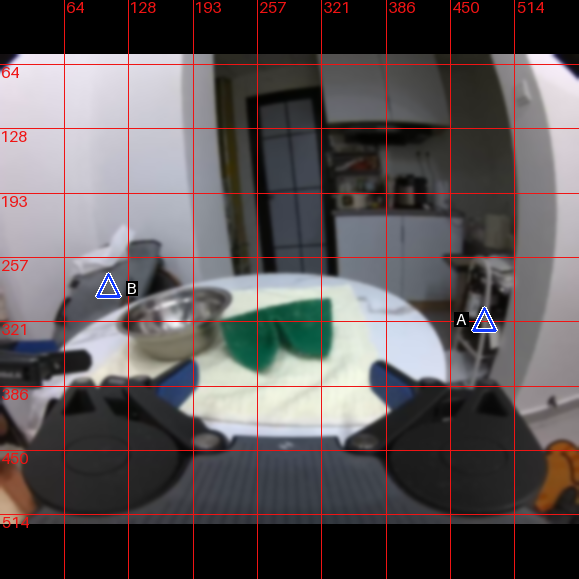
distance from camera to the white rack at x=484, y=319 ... 88.0 cm
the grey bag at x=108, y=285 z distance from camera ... 62.3 cm
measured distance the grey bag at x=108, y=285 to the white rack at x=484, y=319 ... 132.9 cm
